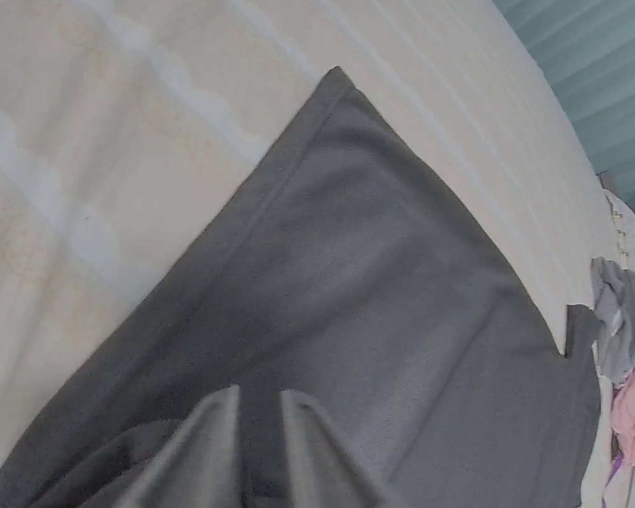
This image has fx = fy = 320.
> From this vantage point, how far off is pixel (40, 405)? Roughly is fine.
7cm
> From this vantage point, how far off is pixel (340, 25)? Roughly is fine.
21cm
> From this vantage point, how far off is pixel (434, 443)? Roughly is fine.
17cm
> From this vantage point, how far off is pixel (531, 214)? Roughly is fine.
35cm
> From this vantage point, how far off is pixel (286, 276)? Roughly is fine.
13cm
